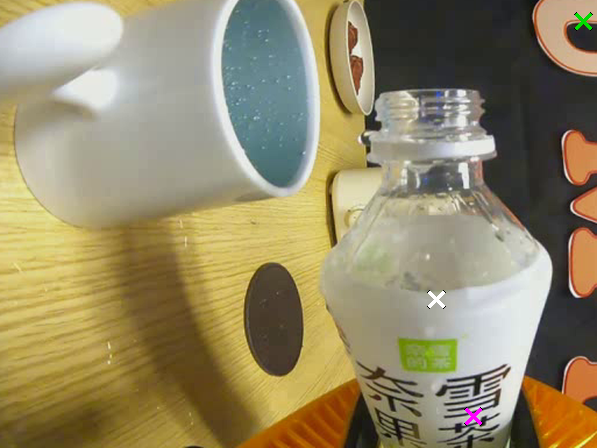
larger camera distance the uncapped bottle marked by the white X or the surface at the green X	the surface at the green X
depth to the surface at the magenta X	8.4 cm
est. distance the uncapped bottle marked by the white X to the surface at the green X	92.0 cm
